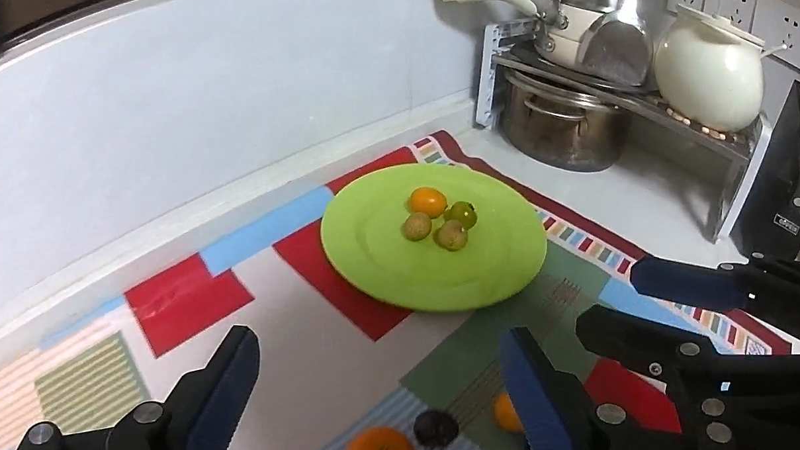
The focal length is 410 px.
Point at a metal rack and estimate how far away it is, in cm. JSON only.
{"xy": [615, 88], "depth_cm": 41.4}
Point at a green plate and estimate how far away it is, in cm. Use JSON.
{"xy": [489, 274], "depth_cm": 35.4}
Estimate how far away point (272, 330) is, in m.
0.32
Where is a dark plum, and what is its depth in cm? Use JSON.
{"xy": [435, 429], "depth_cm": 22.9}
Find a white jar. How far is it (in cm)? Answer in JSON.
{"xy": [708, 79], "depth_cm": 31.2}
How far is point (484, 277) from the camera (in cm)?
35.0
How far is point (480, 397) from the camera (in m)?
0.27
